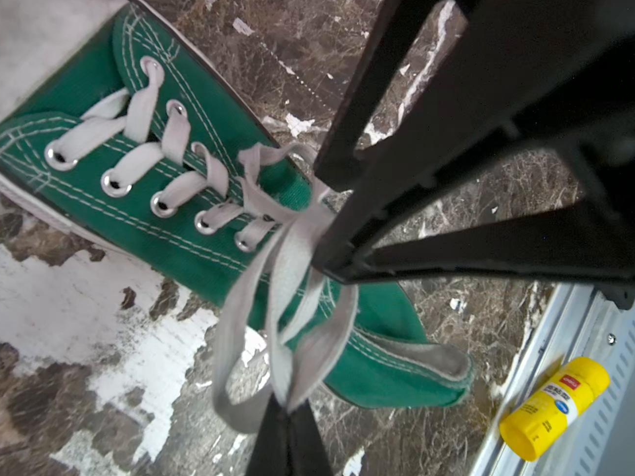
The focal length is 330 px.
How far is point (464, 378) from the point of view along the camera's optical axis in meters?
0.148

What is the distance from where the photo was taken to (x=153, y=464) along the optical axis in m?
0.152

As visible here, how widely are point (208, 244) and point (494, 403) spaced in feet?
0.812

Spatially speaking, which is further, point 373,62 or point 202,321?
point 202,321

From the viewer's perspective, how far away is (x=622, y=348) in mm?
334

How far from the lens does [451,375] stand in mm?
150

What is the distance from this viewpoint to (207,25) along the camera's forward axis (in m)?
0.161

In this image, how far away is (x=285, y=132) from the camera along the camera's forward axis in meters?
0.182

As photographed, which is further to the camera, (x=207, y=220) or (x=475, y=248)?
(x=207, y=220)

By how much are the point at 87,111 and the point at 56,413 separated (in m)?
0.120

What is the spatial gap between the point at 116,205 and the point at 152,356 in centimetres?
7.5

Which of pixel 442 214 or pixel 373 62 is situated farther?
pixel 442 214

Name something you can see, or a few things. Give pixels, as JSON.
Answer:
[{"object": "laces", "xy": [298, 248]}]

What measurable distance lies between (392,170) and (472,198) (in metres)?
0.214

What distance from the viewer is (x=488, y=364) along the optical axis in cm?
26.0

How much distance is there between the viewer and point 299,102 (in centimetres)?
18.6

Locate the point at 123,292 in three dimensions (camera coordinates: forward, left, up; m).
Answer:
(0.145, 0.090, -0.023)

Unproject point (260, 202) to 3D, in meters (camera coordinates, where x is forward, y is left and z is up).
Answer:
(0.125, 0.023, 0.013)
